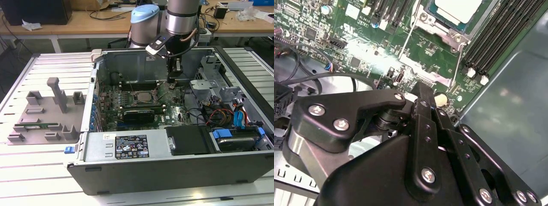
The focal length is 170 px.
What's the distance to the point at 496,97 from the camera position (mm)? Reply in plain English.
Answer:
201 mm from the camera.
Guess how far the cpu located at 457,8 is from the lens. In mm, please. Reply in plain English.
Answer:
Roughly 176 mm.
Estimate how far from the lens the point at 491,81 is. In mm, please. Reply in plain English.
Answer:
I'd say 220 mm.
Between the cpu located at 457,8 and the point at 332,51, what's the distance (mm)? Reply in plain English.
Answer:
About 155 mm.
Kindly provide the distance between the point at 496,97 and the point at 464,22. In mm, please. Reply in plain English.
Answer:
Close to 94 mm.
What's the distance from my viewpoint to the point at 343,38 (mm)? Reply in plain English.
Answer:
It's 201 mm away.
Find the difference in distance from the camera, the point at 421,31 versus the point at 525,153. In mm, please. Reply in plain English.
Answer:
By about 58 mm.
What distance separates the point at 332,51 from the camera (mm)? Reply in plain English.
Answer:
Depth: 210 mm.
